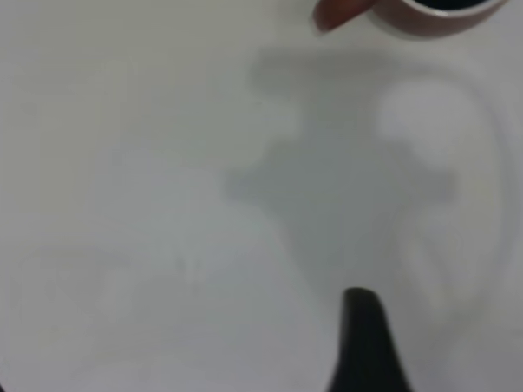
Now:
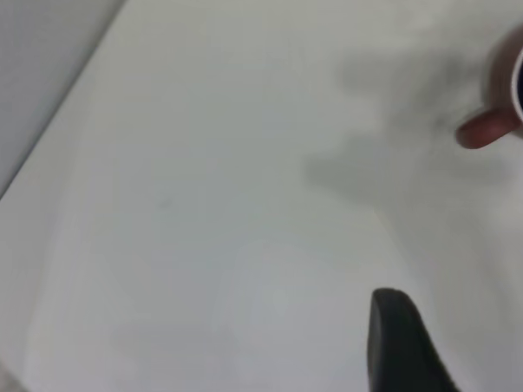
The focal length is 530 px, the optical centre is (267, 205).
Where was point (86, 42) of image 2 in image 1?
out of view
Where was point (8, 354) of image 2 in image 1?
out of view
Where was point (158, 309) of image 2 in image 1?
[82, 84]
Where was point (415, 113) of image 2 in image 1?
out of view
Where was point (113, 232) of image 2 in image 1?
out of view
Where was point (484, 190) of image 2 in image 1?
out of view
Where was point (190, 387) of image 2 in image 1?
[101, 202]
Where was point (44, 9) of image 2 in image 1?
out of view
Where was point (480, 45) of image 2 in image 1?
out of view
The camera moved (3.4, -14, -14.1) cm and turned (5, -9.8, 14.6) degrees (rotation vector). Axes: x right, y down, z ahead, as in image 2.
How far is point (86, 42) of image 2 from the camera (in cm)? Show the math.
In image 1: out of view, so can't triangulate
Estimated depth ≈ 52.7 cm
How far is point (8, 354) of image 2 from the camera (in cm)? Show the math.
In image 1: out of view, so can't triangulate
Estimated depth ≈ 65.4 cm
